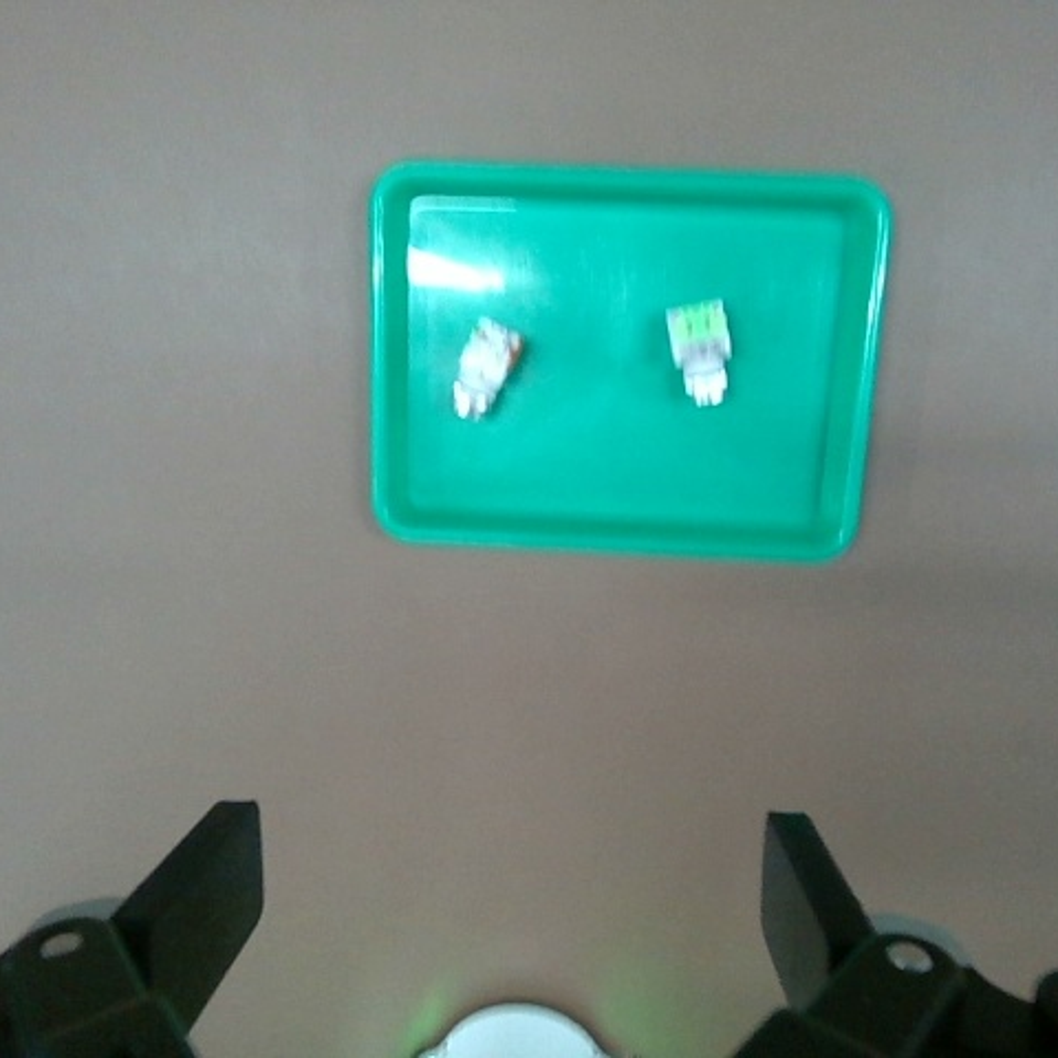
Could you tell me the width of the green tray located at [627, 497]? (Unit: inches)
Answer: 13.3 in
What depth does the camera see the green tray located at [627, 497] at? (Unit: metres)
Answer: 0.615 m
